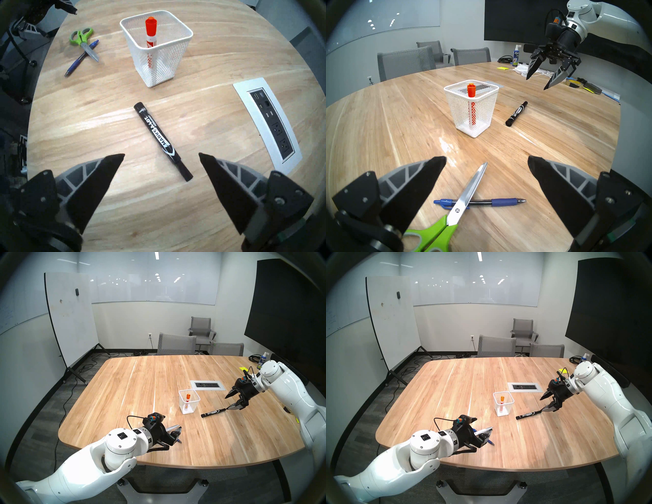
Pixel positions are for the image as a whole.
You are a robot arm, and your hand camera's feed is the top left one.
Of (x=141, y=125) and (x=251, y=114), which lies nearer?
(x=141, y=125)

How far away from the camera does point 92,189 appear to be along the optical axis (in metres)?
0.072

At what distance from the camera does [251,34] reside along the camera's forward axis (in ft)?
1.276

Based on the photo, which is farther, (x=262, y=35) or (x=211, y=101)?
(x=262, y=35)

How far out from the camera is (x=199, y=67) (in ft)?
0.977

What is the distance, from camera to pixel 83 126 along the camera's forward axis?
231 millimetres

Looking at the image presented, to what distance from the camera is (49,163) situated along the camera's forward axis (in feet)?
0.659

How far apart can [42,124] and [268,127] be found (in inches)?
19.81

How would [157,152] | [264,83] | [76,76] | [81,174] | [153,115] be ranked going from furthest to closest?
1. [264,83]
2. [76,76]
3. [153,115]
4. [157,152]
5. [81,174]

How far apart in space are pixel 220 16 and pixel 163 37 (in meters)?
0.373

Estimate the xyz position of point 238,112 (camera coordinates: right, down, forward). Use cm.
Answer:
(17.0, -2.3, 26.0)

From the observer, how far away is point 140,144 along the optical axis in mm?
225

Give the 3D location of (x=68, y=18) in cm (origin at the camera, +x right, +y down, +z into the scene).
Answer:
(-37.3, -42.0, 37.8)

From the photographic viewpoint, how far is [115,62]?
0.955 feet

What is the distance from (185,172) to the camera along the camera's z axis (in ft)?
0.653

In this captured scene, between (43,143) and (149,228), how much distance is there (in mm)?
256

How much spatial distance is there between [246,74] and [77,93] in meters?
0.420
